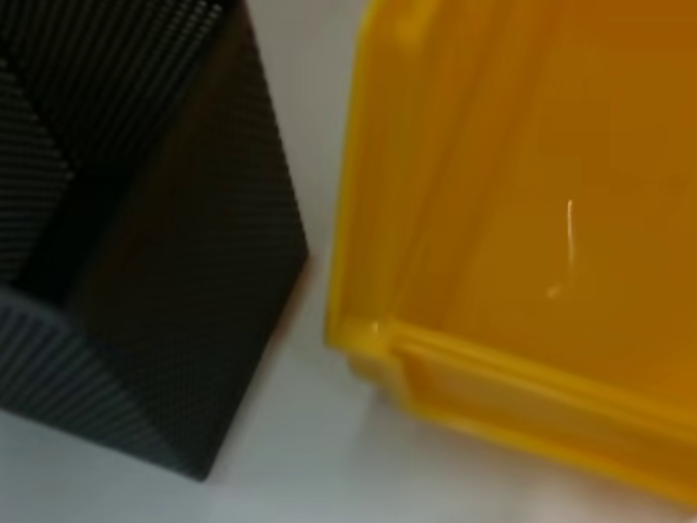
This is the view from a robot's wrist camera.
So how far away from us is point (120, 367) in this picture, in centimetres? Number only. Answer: 21.0
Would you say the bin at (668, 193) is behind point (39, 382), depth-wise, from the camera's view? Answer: Yes
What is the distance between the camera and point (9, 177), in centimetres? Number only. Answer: 28.4
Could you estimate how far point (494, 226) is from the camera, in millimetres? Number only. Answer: 306
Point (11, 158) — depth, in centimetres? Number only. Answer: 28.3
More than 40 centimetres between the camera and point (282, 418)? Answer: No
